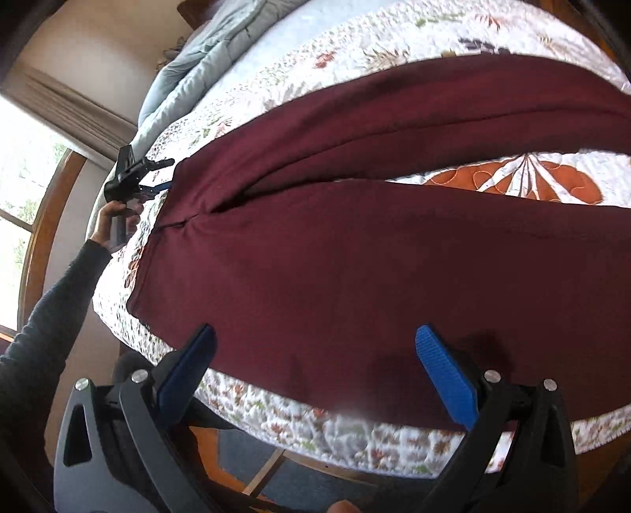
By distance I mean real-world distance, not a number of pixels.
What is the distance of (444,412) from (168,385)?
164mm

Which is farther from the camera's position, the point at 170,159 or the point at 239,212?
the point at 170,159

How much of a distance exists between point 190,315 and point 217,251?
0.310 feet

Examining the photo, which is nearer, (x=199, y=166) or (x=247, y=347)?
(x=247, y=347)

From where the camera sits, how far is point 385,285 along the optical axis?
0.17 meters

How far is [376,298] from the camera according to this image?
0.562 feet

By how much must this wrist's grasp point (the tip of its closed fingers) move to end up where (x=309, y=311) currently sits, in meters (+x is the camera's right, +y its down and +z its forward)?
(-0.008, 0.007, 0.068)

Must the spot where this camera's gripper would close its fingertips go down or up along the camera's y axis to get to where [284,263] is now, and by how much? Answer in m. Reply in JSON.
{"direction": "up", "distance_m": 0.033}

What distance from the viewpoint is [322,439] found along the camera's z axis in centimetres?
17.6

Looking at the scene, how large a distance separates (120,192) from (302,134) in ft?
1.34

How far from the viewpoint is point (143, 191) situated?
0.44m

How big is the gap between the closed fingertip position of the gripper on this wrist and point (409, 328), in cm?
6.8

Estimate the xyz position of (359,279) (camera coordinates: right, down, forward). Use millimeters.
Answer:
(32, 16, 182)

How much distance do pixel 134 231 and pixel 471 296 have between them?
571mm

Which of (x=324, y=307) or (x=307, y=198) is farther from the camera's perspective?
(x=307, y=198)

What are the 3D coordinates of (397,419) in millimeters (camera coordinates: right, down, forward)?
(58, 116, 141)

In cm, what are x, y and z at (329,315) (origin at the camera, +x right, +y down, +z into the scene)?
(0.9, 4.5, 18.7)

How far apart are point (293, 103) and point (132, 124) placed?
1613mm

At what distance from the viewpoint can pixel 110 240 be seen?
0.36m

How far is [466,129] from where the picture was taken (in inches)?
6.19

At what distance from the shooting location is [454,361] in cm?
8.0

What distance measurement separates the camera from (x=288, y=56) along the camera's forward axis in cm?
46.1

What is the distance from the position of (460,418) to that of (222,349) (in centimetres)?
24.0

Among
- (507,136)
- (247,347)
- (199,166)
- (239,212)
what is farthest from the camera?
(199,166)

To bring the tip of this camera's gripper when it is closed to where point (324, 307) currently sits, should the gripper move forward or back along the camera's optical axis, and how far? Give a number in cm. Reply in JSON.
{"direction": "forward", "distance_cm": 6.2}

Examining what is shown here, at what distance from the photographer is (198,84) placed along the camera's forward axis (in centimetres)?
68.5

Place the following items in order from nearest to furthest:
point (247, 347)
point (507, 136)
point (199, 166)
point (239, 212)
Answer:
point (507, 136) < point (247, 347) < point (239, 212) < point (199, 166)
